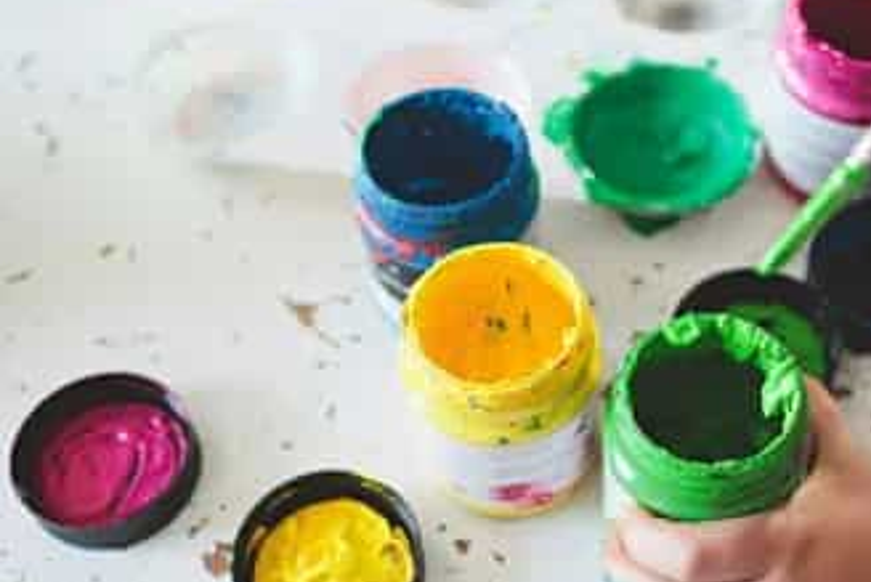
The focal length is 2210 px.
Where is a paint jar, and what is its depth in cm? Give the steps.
Pixel: (503, 378)
Opposite edges: (487, 245), (521, 514)
Span in pixels = √((521 − 487)² + (514 − 245)²) = 271 px
Physical span ≈ 7.8 cm
Distance = focal length × physical span ÷ span in pixels = 2210 × 7.8 ÷ 271 = 63.6 cm
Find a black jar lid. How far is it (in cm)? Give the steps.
Pixel: (65, 415)
Opposite edges: (11, 455), (200, 461)
Span in pixels = √((200 − 11)² + (461 − 455)²) = 189 px
Physical span ≈ 5.6 cm
Distance = focal length × physical span ÷ span in pixels = 2210 × 5.6 ÷ 189 = 65.5 cm
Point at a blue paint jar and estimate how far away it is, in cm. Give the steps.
Pixel: (439, 184)
Opposite edges: (373, 275), (503, 104)
Span in pixels = √((503 − 373)² + (275 − 104)²) = 215 px
Physical span ≈ 6.4 cm
Distance = focal length × physical span ÷ span in pixels = 2210 × 6.4 ÷ 215 = 65.8 cm
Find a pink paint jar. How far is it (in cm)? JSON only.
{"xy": [848, 70], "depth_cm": 67.9}
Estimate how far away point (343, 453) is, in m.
0.668
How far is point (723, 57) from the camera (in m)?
0.758
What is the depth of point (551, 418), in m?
0.624
